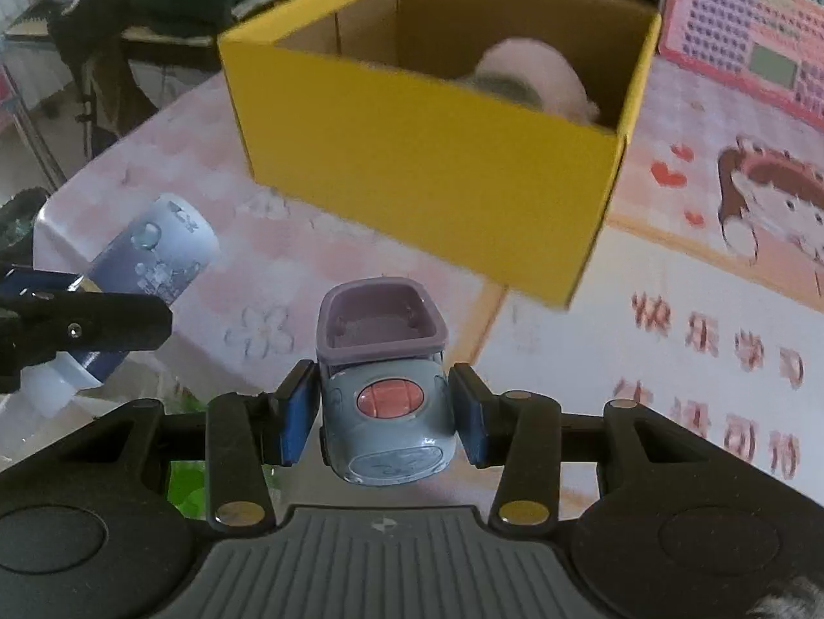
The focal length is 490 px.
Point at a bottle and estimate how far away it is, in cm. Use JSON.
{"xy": [151, 268], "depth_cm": 15.7}
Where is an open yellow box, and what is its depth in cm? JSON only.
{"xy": [431, 151], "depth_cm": 23.9}
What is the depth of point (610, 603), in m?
0.036
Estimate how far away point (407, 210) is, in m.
0.279
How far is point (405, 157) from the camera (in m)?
0.251
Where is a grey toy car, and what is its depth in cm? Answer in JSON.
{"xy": [384, 397], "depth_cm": 11.7}
